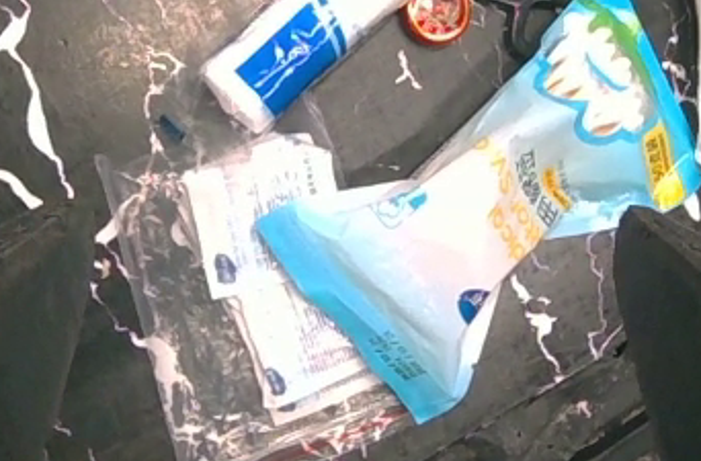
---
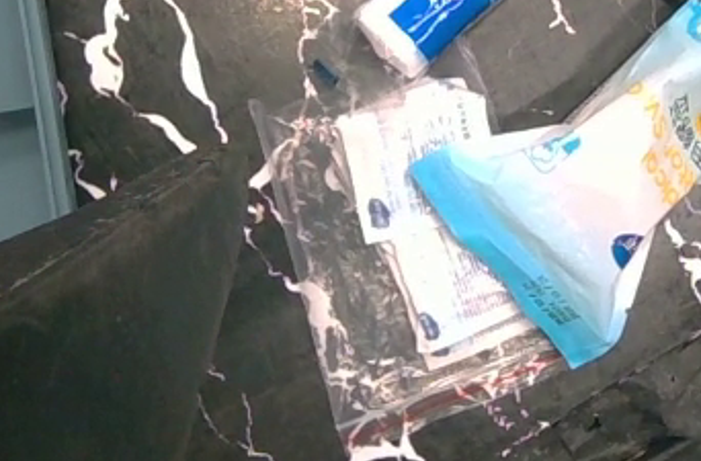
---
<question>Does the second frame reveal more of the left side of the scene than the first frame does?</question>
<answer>Yes</answer>
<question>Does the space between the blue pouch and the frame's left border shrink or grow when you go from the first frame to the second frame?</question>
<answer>Grow</answer>
